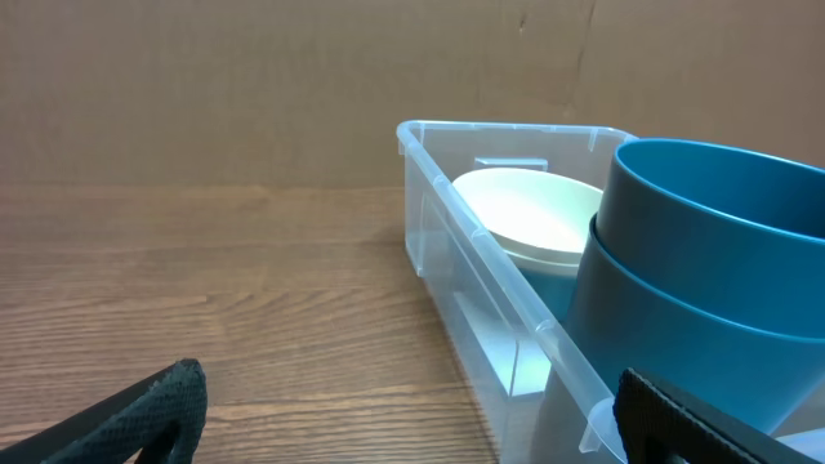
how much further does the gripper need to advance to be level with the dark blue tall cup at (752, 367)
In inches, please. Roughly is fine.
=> 1 inch.
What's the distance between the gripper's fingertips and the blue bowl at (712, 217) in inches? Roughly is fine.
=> 4 inches.
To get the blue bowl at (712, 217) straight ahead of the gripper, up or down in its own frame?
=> For pointing at the blue bowl at (712, 217), the required vertical shift in the end effector's frame is up.
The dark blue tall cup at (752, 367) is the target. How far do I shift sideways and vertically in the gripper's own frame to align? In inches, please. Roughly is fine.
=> Shift 4 inches to the right and 1 inch down.
